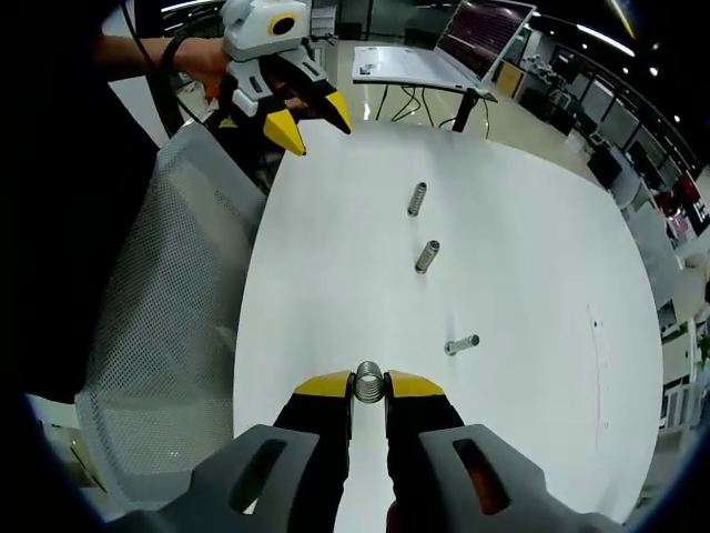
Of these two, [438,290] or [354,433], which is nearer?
[354,433]

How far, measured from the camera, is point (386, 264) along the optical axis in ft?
0.959

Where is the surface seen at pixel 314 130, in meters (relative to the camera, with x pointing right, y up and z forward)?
(-0.106, 0.299, 0.428)

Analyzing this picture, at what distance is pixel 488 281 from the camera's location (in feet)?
0.958

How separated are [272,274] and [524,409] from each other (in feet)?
1.219

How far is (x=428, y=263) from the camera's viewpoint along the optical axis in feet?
0.882

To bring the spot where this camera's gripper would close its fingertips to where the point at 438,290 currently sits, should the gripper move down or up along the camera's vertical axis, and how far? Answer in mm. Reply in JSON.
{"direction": "up", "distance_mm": 38}

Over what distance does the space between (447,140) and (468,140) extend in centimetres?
6.7

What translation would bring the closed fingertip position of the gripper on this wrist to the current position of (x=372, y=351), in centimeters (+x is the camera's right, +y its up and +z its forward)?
(0.4, -2.5, 11.8)

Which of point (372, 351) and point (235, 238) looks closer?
point (372, 351)

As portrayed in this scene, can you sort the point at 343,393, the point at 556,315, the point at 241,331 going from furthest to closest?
1. the point at 556,315
2. the point at 241,331
3. the point at 343,393

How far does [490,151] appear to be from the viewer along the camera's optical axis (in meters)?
0.451

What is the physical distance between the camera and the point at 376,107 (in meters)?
1.994

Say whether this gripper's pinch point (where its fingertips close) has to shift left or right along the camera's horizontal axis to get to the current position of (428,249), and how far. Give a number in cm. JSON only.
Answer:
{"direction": "right", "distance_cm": 6.5}

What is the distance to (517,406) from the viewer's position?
0.216 m

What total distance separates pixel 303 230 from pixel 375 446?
0.920 feet

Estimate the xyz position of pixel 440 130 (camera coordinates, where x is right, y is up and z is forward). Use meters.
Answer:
(0.182, 0.334, 0.465)

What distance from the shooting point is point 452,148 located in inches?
17.02

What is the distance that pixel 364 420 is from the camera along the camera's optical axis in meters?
0.209

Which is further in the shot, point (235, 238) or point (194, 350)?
point (235, 238)

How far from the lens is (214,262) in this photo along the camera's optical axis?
0.809 ft

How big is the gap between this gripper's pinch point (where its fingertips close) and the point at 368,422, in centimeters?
12.6

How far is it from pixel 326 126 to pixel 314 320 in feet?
1.359

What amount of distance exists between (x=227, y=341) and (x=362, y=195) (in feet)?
0.915

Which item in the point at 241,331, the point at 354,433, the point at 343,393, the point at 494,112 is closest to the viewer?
the point at 343,393

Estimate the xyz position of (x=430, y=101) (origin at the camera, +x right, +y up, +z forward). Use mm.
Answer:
(800, 2037, 2203)

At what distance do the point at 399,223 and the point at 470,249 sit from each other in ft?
0.360
